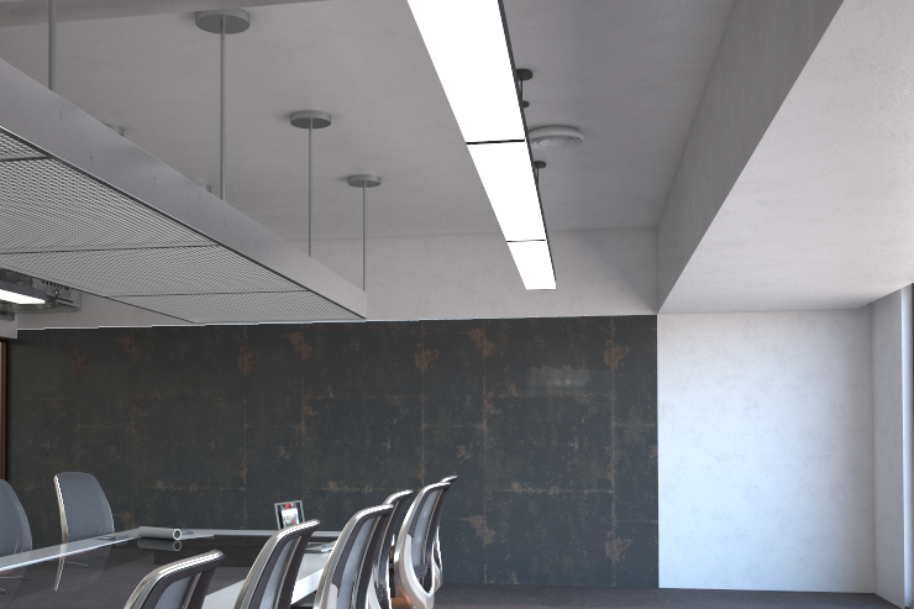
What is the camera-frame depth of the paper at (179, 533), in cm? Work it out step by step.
Edges: (137, 532), (212, 537)
Real size across the line of sight ~ 50.6 cm
Apparent size = sqrt((212 - 137)**2 + (537 - 532)**2) = 75 px
Focal length ~ 1100 px
Depth = focal length * real size / apparent size = 1100 * 50.6 / 75 = 742.1 cm
